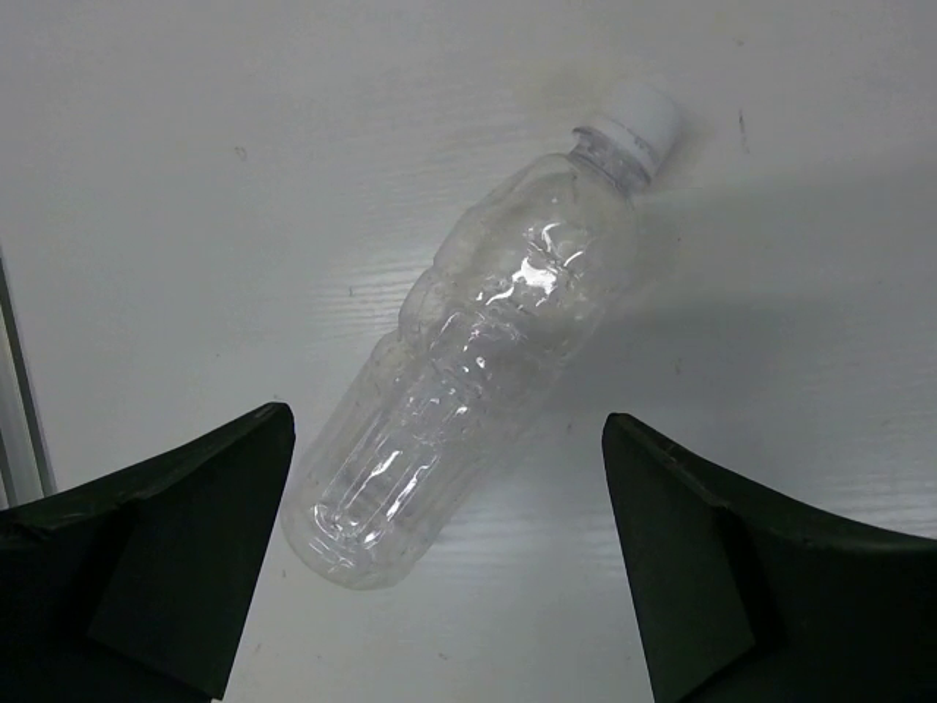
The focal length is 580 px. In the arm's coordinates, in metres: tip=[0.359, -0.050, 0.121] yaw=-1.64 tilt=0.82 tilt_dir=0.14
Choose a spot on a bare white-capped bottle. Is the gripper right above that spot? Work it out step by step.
Bare white-capped bottle: at (469, 366)
Spot straight below the gripper: (486, 390)
Offset right in the picture ≈ -0.006 m
Offset up in the picture ≈ 0.009 m
Picture right, in the arm's axes = (cos(yaw), sin(yaw)) = (cos(-1.64), sin(-1.64)) = (-0.069, -0.998)
Picture up, in the arm's axes = (-sin(yaw), cos(yaw)) = (0.998, -0.069)
Move = offset right × picture right + offset up × picture up = -0.006 × (-0.069, -0.998) + 0.009 × (0.998, -0.069) = (0.009, 0.005) m
Goal = tip + move = (0.359, -0.050) + (0.009, 0.005) = (0.368, -0.045) m
Length of the move = √(0.009² + 0.005²) = 0.010 m
Lined up (within 0.02 m)? 0.010 < 0.02, so yes
